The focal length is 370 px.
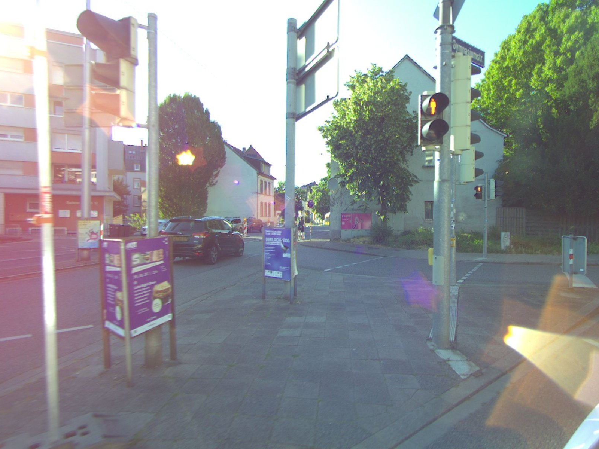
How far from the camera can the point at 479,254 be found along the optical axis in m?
15.0

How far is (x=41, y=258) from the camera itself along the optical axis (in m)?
14.0

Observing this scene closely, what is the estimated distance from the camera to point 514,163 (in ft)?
70.2

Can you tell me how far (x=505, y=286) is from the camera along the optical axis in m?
7.63

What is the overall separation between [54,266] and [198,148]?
42.7m

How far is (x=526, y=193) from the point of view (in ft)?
68.3

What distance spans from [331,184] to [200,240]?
13.6 m

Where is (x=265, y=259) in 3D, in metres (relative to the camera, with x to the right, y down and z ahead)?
(-0.60, 0.60, 6.63)

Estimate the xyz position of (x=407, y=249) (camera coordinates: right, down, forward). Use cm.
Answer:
(509, 111, 1727)

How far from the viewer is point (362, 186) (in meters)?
20.9

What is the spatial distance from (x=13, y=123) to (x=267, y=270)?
115 feet

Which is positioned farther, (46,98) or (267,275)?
(267,275)

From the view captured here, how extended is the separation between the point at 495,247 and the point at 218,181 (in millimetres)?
41685

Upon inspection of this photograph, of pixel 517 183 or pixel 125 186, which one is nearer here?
pixel 517 183

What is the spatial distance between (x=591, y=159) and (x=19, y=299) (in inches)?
899

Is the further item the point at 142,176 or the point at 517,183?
the point at 142,176

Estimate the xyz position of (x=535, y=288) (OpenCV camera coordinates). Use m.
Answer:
(4.70, 1.23, 7.27)

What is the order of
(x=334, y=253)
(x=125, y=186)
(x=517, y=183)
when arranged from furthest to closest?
(x=125, y=186)
(x=517, y=183)
(x=334, y=253)

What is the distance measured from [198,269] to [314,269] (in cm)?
347

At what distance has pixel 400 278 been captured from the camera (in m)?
8.99

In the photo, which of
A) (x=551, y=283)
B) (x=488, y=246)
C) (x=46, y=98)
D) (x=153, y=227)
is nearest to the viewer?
(x=46, y=98)

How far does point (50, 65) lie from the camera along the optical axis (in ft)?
6.84

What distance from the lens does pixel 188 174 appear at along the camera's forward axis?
146ft
